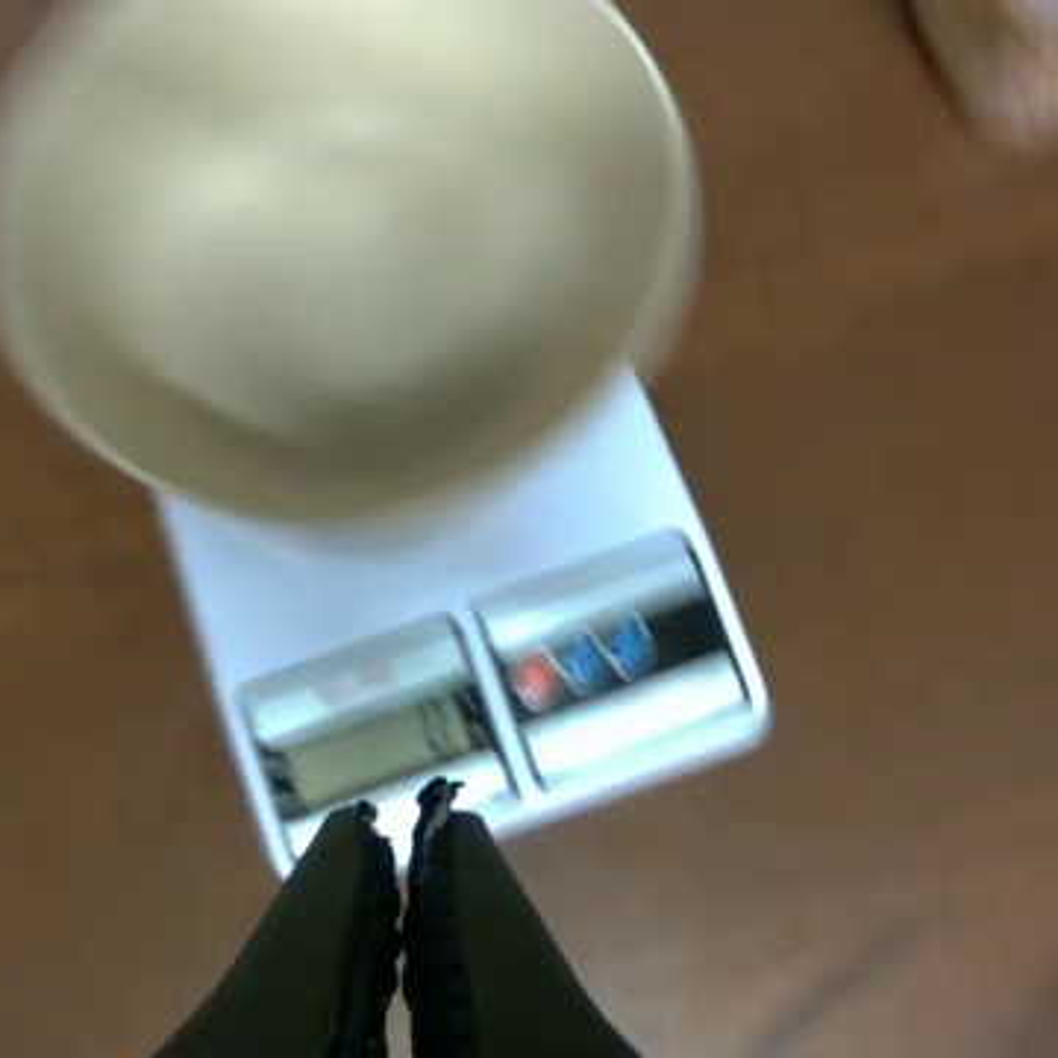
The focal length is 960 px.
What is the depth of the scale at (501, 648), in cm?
28.2
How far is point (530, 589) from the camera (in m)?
0.28
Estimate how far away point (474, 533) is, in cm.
28.4
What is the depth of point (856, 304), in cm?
32.1
